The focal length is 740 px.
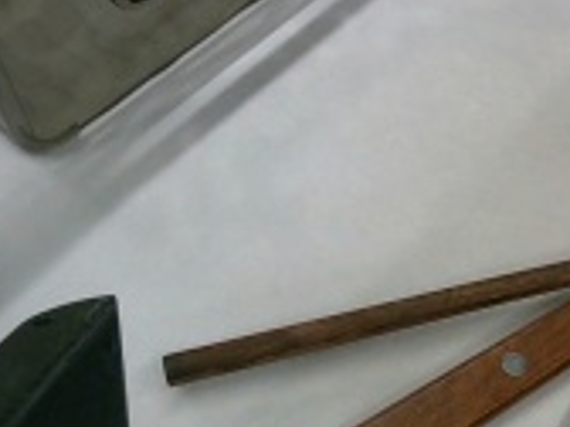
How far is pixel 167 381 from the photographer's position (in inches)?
6.81

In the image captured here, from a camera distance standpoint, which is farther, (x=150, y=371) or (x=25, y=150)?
(x=25, y=150)

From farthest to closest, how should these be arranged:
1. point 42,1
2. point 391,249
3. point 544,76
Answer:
point 544,76, point 391,249, point 42,1

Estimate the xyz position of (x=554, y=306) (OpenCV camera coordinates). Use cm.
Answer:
(7.1, 2.5, 18.8)

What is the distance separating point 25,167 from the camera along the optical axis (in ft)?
0.675

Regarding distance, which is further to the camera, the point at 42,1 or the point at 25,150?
the point at 25,150

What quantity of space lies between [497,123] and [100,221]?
0.117 metres

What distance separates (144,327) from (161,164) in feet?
0.158

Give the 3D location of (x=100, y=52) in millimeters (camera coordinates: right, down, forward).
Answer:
(-46, -40, 196)

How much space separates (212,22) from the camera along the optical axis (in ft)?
0.740

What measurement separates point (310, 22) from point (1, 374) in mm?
180

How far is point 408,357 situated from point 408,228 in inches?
1.46

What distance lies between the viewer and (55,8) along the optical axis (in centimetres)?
17.6

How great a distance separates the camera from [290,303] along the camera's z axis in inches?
7.35

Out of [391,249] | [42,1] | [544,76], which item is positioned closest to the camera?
[42,1]

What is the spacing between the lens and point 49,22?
0.177 metres

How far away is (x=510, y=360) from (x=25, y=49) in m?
0.134

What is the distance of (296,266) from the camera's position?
19.2 cm

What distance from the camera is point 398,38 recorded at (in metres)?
0.234

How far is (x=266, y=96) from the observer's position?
221 millimetres

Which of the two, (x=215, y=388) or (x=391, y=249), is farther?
(x=391, y=249)

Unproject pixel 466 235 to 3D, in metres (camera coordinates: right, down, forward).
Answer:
(0.050, 0.006, 0.198)

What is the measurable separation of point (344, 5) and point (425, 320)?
0.112 m
